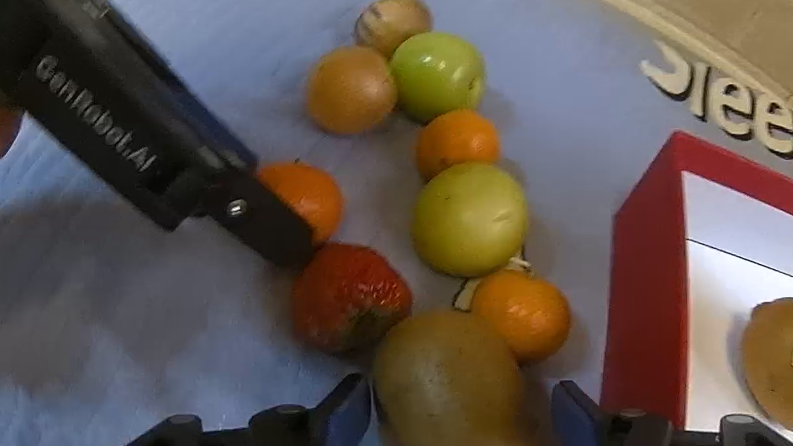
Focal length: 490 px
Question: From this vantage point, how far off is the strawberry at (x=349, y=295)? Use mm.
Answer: 167 millimetres

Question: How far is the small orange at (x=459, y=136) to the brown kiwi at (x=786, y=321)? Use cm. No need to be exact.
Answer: 18 centimetres

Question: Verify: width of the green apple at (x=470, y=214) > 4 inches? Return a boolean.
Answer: false

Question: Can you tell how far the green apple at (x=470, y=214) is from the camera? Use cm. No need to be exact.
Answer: 19 centimetres

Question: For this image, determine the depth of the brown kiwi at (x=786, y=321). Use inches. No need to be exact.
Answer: 8 inches

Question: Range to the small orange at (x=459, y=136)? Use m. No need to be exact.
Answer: 0.22 metres

